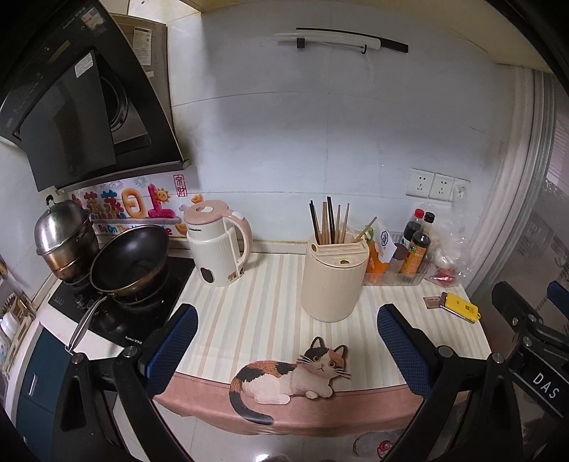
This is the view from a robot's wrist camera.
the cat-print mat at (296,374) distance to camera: 17.0 inches.
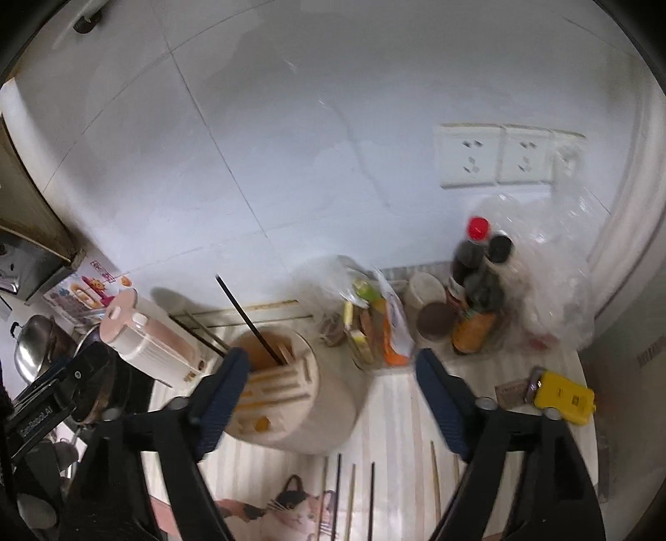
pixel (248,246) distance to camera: 15.8 inches.
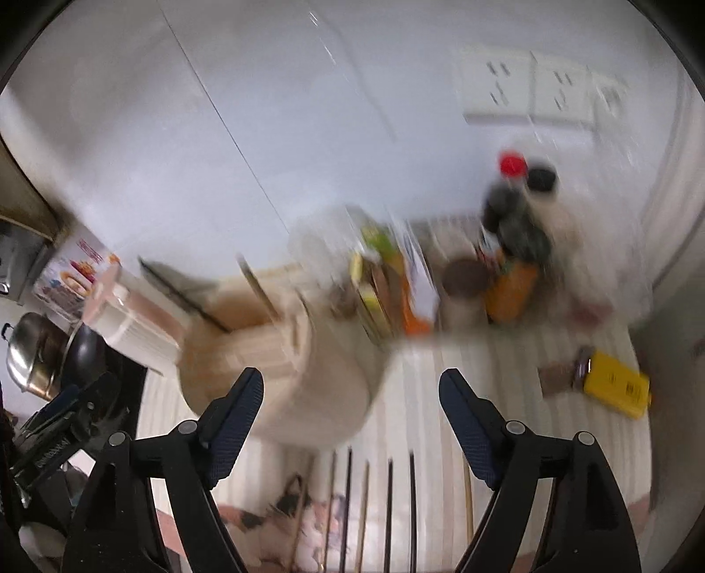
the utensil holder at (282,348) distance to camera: 7.9 inches.
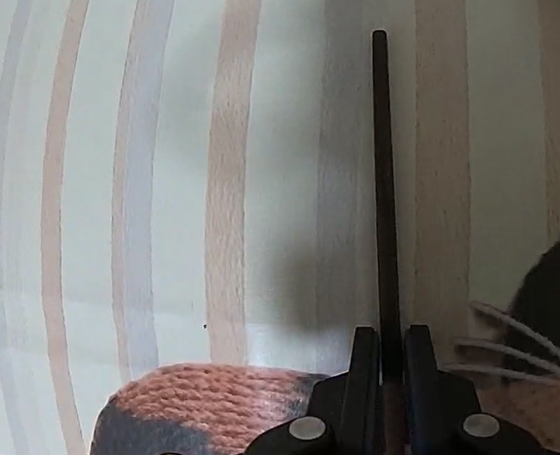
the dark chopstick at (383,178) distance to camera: 4.9 inches.
